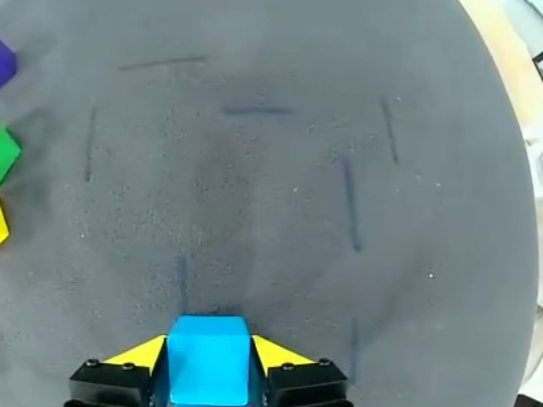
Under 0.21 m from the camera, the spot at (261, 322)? Yes.
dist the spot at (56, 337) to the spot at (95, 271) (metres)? Just about 0.045 m.
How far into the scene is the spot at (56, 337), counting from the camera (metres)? It's roughly 0.100 m from the lens.
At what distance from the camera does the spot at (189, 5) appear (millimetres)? About 145 mm.
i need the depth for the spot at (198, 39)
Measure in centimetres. About 14.0 cm.
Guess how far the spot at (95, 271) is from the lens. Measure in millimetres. It's roughly 110 mm from the lens.
